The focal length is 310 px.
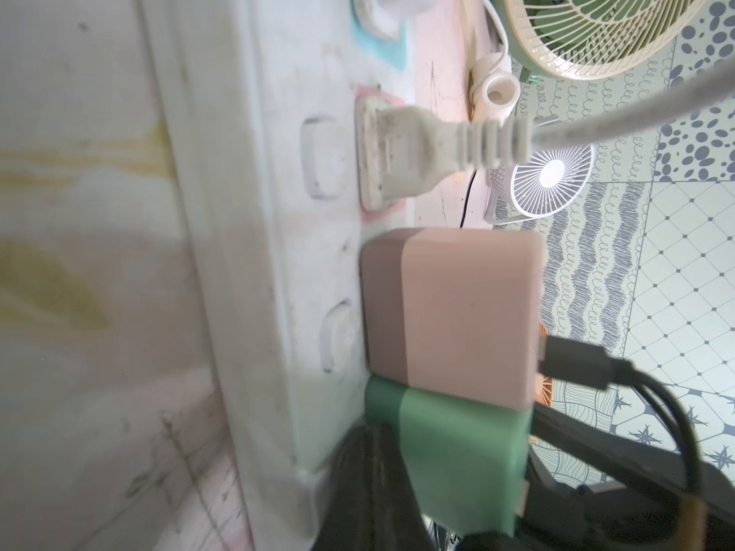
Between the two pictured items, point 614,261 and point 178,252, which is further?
point 614,261

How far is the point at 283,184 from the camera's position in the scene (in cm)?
6.0

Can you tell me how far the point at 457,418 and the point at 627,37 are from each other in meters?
0.46

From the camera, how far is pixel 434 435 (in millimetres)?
87

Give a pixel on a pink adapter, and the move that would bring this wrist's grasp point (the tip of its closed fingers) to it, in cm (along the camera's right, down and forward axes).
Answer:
[462,311], offset (2.2, -4.0, -1.9)

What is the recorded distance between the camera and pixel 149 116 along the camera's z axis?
6.2 cm

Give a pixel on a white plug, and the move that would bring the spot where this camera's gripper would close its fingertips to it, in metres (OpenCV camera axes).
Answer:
(403, 158), offset (0.008, -0.077, -0.015)

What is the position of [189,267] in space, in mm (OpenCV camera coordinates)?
(-43, -2, 75)

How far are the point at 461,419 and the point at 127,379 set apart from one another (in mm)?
80

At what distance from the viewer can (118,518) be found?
6.9 centimetres

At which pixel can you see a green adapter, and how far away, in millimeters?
[457, 453], 85 millimeters

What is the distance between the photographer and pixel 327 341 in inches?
3.02

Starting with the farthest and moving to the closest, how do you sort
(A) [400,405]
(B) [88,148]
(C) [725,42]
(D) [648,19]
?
(C) [725,42] → (D) [648,19] → (A) [400,405] → (B) [88,148]

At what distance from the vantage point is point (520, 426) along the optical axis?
0.270 ft

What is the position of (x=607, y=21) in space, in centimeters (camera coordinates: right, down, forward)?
(26.1, -25.8, 32.5)

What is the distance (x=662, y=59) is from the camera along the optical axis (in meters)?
0.53

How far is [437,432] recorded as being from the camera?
0.283ft

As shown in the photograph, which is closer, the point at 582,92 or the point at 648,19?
the point at 648,19

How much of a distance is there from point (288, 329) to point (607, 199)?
0.74 metres

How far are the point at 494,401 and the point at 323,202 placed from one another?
6.5 cm
